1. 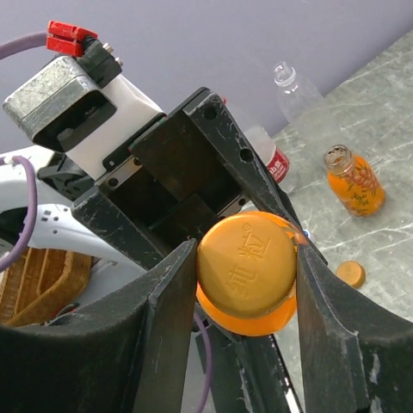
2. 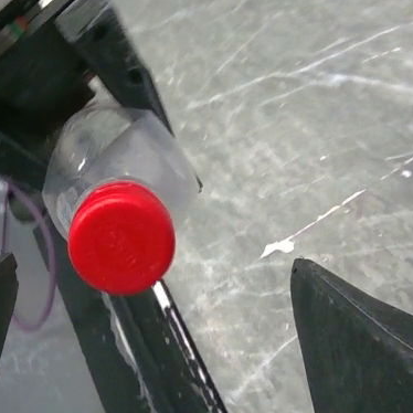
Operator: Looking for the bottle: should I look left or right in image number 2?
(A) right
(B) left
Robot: (B) left
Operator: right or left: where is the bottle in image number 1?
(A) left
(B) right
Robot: (B) right
